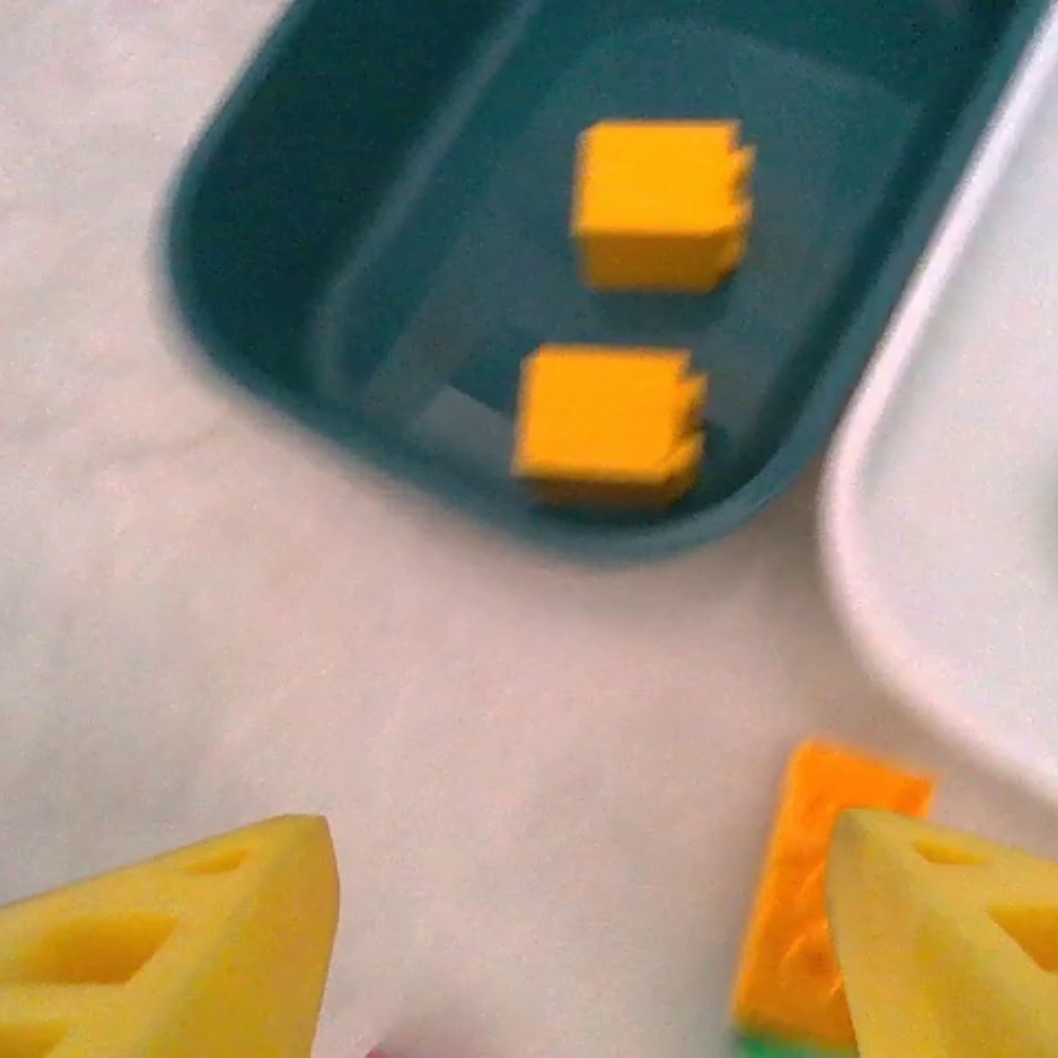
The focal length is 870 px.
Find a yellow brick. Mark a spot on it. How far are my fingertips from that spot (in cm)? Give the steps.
Where the fingertips would meet: pixel (578, 858), depth: about 9.3 cm
Yellow brick: pixel (660, 214), depth: about 22.9 cm
Ahead = object depth - fingertip depth = 22.9 - 9.3 = 13.6 cm
Right of the fingertips: about 2.4 cm
Down from the fingertips: about -11.9 cm
Straight-line distance = sqrt(ahead^2 + right^2 + down^2) = sqrt(13.6^2 + 2.4^2 + (-11.9)^2) = 18.2 cm
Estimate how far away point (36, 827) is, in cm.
24.4
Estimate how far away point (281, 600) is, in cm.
25.1
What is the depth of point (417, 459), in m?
0.25
